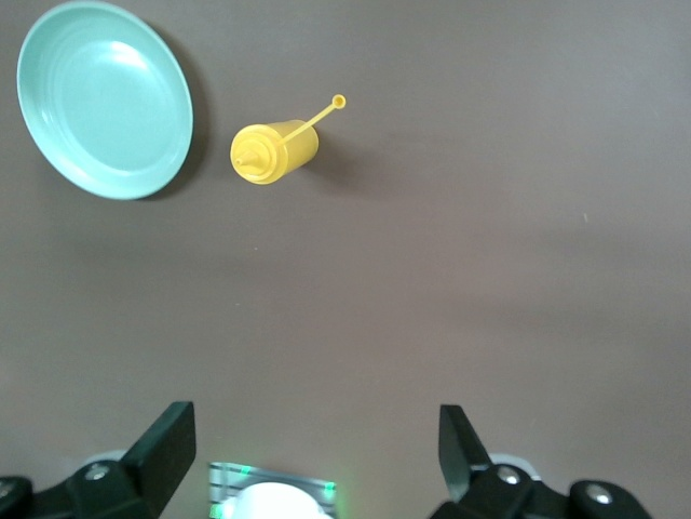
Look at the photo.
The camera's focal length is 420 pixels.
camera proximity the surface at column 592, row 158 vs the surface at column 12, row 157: The surface at column 592, row 158
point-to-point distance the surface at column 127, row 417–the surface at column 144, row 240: 298 mm
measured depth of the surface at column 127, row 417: 638 mm
